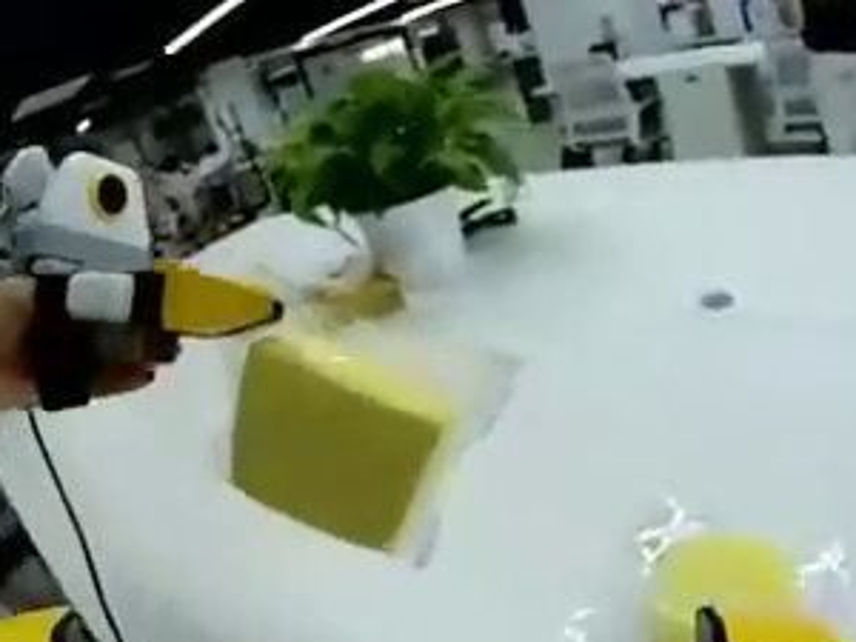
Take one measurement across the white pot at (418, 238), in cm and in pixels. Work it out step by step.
True size: about 13.2 cm
Opposite edges: (373, 259), (460, 230)
Size in the image = sqrt((460 - 373)^2 + (259 - 230)^2) = 92 px
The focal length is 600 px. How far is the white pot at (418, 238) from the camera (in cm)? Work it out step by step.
Depth = focal length * true size / size in the image = 600 * 13.2 / 92 = 86.1 cm
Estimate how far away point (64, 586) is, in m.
0.498
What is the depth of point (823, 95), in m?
2.007
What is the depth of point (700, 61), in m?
2.527
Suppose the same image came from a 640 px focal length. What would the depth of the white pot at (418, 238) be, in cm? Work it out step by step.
Depth = focal length * true size / size in the image = 640 * 13.2 / 92 = 91.8 cm
